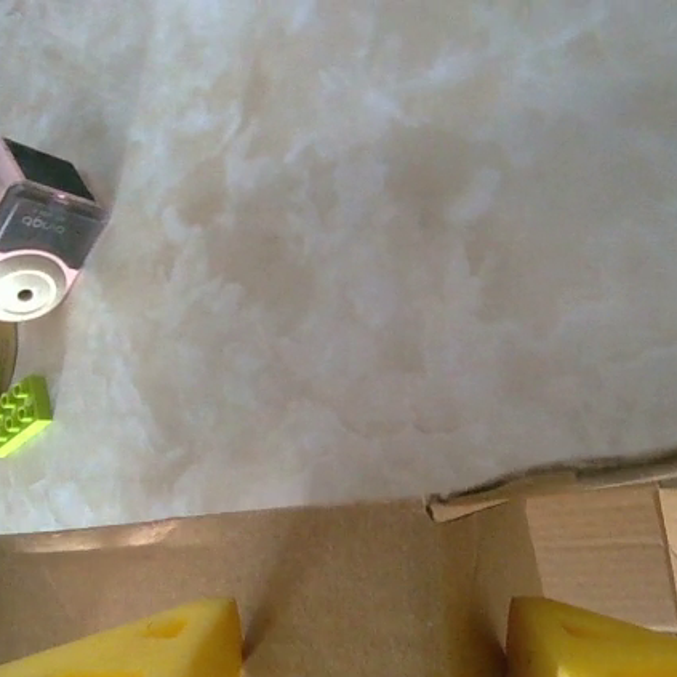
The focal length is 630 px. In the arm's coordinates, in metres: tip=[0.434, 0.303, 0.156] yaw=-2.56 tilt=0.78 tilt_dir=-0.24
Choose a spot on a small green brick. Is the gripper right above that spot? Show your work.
Small green brick: at (15, 416)
Going straight down, the gripper lands at: (374, 628)
Error right in the image ≈ -0.351 m
Error up in the image ≈ 0.049 m
Image right, in the arm's axes = (cos(yaw), sin(yaw)) = (cos(-2.56), sin(-2.56)) = (-0.836, -0.549)
Image up, in the arm's axes = (-sin(yaw), cos(yaw)) = (0.549, -0.836)
Move = error right · image right + error up · image up = -0.351 · (-0.836, -0.549) + 0.049 · (0.549, -0.836) = (0.320, 0.152) m
Goal = tip + move = (0.434, 0.303) + (0.320, 0.152) = (0.754, 0.455) m
Distance to move = √(0.320² + 0.152²) = 0.354 m
Lined up (within 0.02 m)? 0.354 ≥ 0.02, so no
